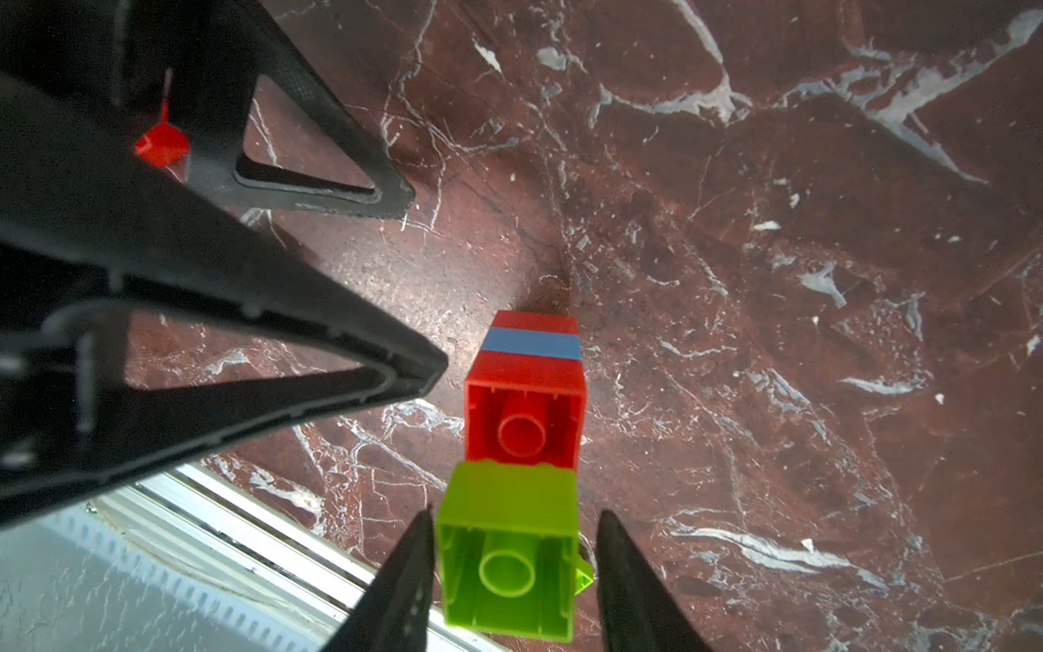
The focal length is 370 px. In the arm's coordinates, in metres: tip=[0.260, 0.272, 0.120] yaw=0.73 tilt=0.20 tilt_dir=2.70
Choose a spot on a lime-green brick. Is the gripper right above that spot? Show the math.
Lime-green brick: pixel (507, 543)
Where the gripper would land: (515, 529)
Error right in the image ≈ -0.001 m
Error up in the image ≈ 0.005 m, ignoring height (the point only appears below the landing spot because of the viewpoint)
Image right, in the arm's axes = (cos(yaw), sin(yaw)) = (cos(0.73), sin(0.73)) = (0.745, 0.667)
Image up, in the arm's axes = (-sin(yaw), cos(yaw)) = (-0.667, 0.745)
Move = error right × image right + error up × image up = -0.001 × (0.745, 0.667) + 0.005 × (-0.667, 0.745) = (-0.004, 0.003) m
Goal = tip + move = (0.260, 0.272) + (-0.004, 0.003) = (0.256, 0.275) m
Distance to move = √((-0.004)² + 0.003²) = 0.005 m
Lined up (within 0.02 m)? 0.005 < 0.02, so yes
